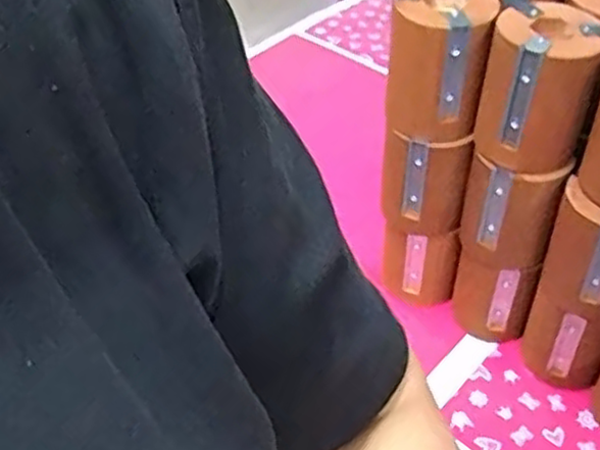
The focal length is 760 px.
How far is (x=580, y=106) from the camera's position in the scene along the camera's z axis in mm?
560

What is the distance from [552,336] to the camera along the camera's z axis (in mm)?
661

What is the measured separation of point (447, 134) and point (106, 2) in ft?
1.53

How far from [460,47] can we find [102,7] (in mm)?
433

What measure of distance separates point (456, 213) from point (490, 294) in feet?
0.27

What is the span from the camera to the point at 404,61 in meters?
0.59

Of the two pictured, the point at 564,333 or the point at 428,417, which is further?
the point at 564,333

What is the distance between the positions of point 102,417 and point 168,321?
2.4 cm

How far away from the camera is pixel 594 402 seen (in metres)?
0.65

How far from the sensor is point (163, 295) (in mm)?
157

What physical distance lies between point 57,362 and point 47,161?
0.04m

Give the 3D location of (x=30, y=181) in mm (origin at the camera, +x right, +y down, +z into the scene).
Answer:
(-51, -8, 146)

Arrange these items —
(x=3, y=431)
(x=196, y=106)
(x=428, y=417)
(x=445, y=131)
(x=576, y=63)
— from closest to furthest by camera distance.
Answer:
1. (x=3, y=431)
2. (x=196, y=106)
3. (x=428, y=417)
4. (x=576, y=63)
5. (x=445, y=131)

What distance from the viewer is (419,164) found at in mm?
629

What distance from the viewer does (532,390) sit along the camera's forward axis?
0.68 m

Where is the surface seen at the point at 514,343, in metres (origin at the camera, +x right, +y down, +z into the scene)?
(0.202, 0.111, 0.703)

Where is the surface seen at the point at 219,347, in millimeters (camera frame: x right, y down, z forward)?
(-17, 26, 164)

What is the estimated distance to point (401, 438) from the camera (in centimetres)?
26.1

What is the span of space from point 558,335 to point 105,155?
0.58 m

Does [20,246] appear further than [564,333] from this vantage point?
No

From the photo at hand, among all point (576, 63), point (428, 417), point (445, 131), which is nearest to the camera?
point (428, 417)

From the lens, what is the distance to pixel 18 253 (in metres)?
0.14

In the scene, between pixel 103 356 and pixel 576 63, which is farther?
pixel 576 63
